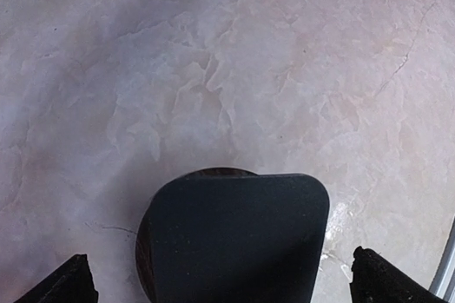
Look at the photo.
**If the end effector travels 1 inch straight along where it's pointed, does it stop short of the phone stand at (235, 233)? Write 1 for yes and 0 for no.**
0

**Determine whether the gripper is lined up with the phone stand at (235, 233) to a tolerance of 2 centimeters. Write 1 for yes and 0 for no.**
1

